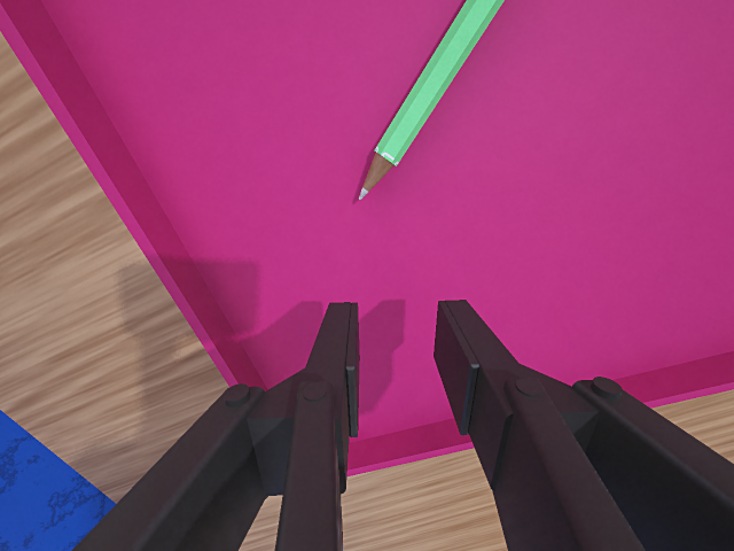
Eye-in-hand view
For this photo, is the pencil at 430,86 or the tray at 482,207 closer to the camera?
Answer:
The pencil is nearer the lens.
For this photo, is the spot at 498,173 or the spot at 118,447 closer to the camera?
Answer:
The spot at 498,173 is nearer the lens.
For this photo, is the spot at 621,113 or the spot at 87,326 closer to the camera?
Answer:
The spot at 621,113 is nearer the lens.
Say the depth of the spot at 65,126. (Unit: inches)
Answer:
About 3.5 inches from the camera.
